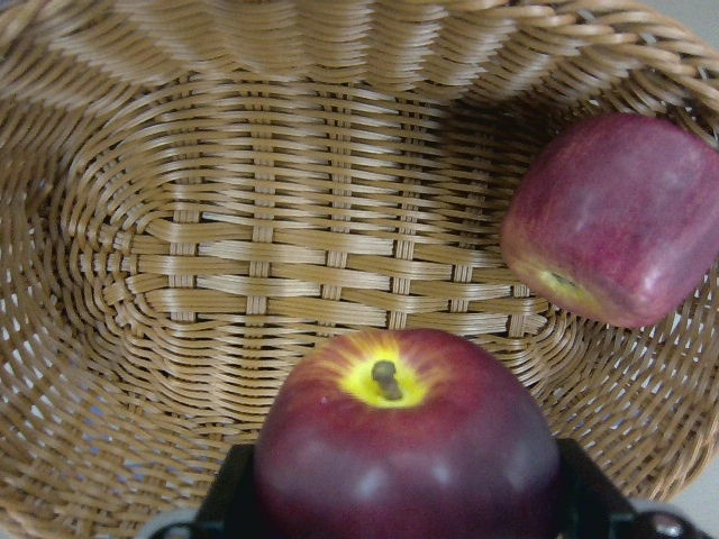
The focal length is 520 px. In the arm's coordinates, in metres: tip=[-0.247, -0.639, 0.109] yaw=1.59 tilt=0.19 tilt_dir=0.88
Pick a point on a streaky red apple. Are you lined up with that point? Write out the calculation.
Streaky red apple: pixel (617, 219)
Where the gripper would land: (359, 346)
Error right in the picture ≈ 0.084 m
Error up in the picture ≈ 0.066 m
Picture right, in the arm's axes = (cos(yaw), sin(yaw)) = (cos(1.59), sin(1.59)) = (-0.019, 1.000)
Picture up, in the arm's axes = (-sin(yaw), cos(yaw)) = (-1.000, -0.019)
Move = error right × picture right + error up × picture up = 0.084 × (-0.019, 1.000) + 0.066 × (-1.000, -0.019) = (-0.068, 0.083) m
New position = tip + move = (-0.247, -0.639) + (-0.068, 0.083) = (-0.315, -0.556) m
Distance to move = √((-0.068)² + 0.083²) = 0.107 m
Lined up (within 0.02 m)? 0.107 ≥ 0.02, so no
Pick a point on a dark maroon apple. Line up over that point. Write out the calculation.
Dark maroon apple: pixel (404, 444)
Where the gripper would land: (359, 346)
Error right in the picture ≈ -0.006 m (measured parallel to the ground, though from here the point appears right of the landing spot)
Error up in the picture ≈ 0.025 m (measured parallel to the ground, though from here the point appears below the landing spot)
Picture right, in the arm's axes = (cos(yaw), sin(yaw)) = (cos(1.59), sin(1.59)) = (-0.019, 1.000)
Picture up, in the arm's axes = (-sin(yaw), cos(yaw)) = (-1.000, -0.019)
Move = error right × picture right + error up × picture up = -0.006 × (-0.019, 1.000) + 0.025 × (-1.000, -0.019) = (-0.025, -0.006) m
New position = tip + move = (-0.247, -0.639) + (-0.025, -0.006) = (-0.272, -0.645) m
Distance to move = √((-0.025)² + (-0.006)²) = 0.026 m
Lined up to begin with (within 0.02 m)? 0.026 ≥ 0.02, so no
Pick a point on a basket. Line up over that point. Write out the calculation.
Basket: pixel (226, 258)
Where the gripper would land: (359, 346)
Error right in the picture ≈ -0.059 m
Error up in the picture ≈ 0.047 m
Picture right, in the arm's axes = (cos(yaw), sin(yaw)) = (cos(1.59), sin(1.59)) = (-0.019, 1.000)
Picture up, in the arm's axes = (-sin(yaw), cos(yaw)) = (-1.000, -0.019)
Move = error right × picture right + error up × picture up = -0.059 × (-0.019, 1.000) + 0.047 × (-1.000, -0.019) = (-0.046, -0.060) m
New position = tip + move = (-0.247, -0.639) + (-0.046, -0.060) = (-0.293, -0.699) m
Distance to move = √((-0.046)² + (-0.060)²) = 0.076 m
Lined up to begin with (within 0.02 m)? 0.076 ≥ 0.02, so no
